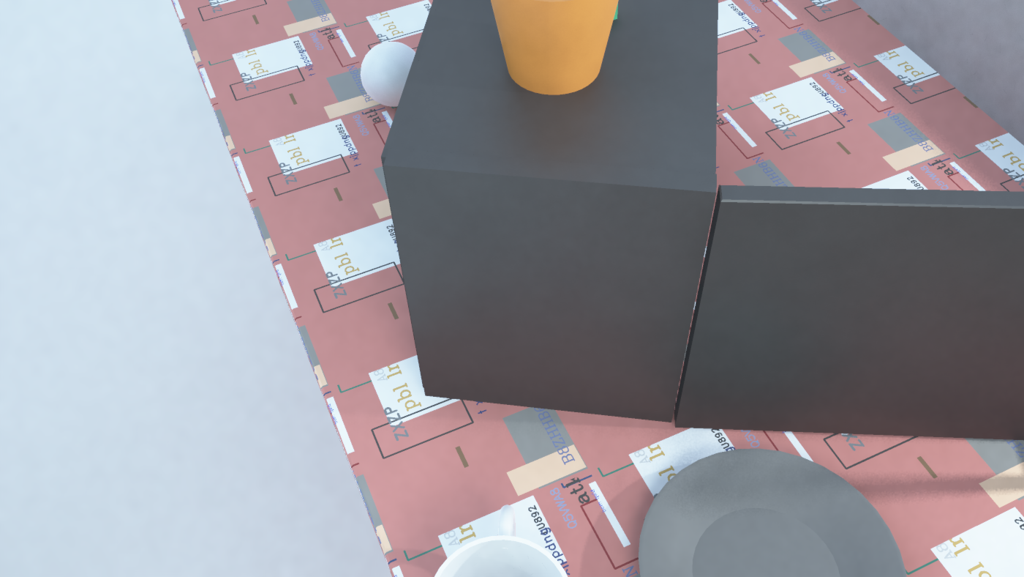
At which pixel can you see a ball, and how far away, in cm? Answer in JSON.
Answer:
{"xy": [386, 72], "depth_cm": 96.9}

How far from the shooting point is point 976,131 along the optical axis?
3.183 feet

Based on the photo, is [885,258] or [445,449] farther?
[445,449]

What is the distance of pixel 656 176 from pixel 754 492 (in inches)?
10.99

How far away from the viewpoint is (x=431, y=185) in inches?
23.35

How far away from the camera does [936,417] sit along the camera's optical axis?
72.5cm

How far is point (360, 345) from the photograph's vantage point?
2.695 ft

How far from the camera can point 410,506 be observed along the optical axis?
2.378 feet

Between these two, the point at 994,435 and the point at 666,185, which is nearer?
the point at 666,185

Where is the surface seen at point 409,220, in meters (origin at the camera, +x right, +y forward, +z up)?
(-0.067, 0.621, 0.044)

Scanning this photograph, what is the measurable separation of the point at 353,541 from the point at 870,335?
1.009 metres

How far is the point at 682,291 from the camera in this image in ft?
2.091

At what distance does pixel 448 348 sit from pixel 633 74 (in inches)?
9.76

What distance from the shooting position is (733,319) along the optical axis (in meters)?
0.646

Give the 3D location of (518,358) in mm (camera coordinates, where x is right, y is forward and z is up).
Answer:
(5, 726, -53)

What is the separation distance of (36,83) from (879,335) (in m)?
2.106

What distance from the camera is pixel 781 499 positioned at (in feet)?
2.334

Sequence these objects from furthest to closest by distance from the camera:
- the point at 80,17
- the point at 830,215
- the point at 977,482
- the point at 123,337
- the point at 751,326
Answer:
the point at 80,17 → the point at 123,337 → the point at 977,482 → the point at 751,326 → the point at 830,215
